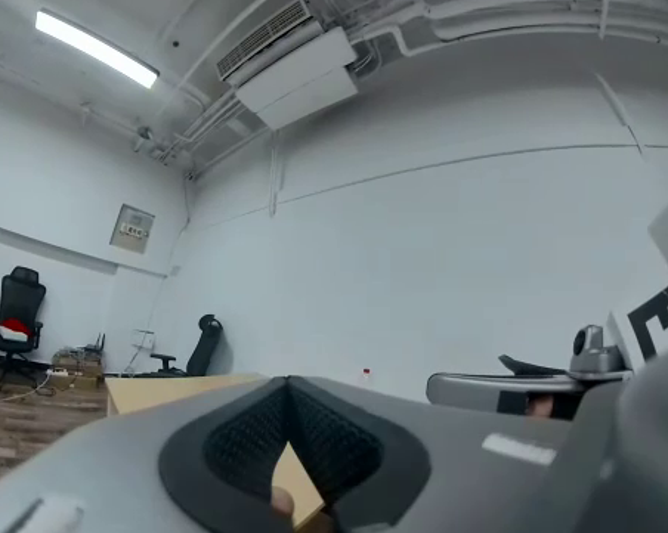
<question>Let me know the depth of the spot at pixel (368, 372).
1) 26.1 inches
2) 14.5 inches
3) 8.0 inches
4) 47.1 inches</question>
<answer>4</answer>
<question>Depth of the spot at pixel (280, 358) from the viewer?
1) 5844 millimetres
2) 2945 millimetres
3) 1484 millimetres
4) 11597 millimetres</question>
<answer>3</answer>
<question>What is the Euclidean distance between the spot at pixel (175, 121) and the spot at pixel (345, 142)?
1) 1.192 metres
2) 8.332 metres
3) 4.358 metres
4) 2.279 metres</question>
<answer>4</answer>
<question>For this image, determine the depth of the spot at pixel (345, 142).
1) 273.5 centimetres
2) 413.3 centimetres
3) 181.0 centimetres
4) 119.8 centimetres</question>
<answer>3</answer>
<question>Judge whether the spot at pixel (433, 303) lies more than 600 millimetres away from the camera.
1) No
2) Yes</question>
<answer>2</answer>
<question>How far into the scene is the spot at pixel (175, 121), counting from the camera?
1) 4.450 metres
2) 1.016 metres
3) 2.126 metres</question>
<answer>3</answer>
